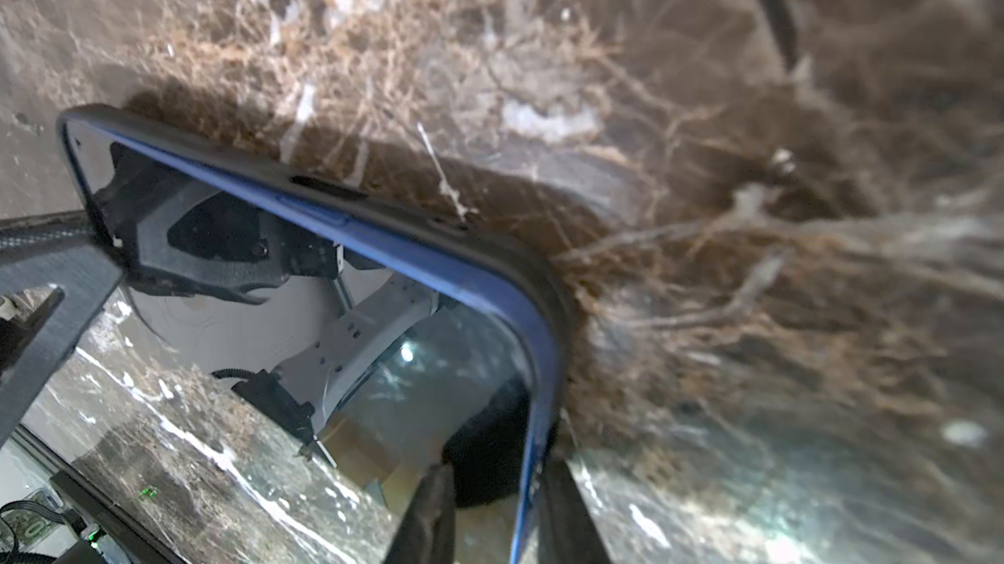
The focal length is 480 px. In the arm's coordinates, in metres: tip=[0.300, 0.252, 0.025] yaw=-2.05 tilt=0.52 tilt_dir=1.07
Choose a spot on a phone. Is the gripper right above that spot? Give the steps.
Phone: at (385, 325)
Spot straight below the gripper: (500, 471)
Offset right in the image ≈ -0.027 m
Offset up in the image ≈ 0.024 m
Image right, in the arm's axes = (cos(yaw), sin(yaw)) = (cos(-2.05), sin(-2.05)) = (-0.461, -0.887)
Image up, in the arm's axes = (-sin(yaw), cos(yaw)) = (0.887, -0.461)
Move = offset right × image right + offset up × image up = -0.027 × (-0.461, -0.887) + 0.024 × (0.887, -0.461) = (0.034, 0.013) m
Goal = tip + move = (0.300, 0.252) + (0.034, 0.013) = (0.334, 0.265) m
Length of the move = √(0.034² + 0.013²) = 0.036 m
Lined up (within 0.02 m)? 0.036 ≥ 0.02, so no
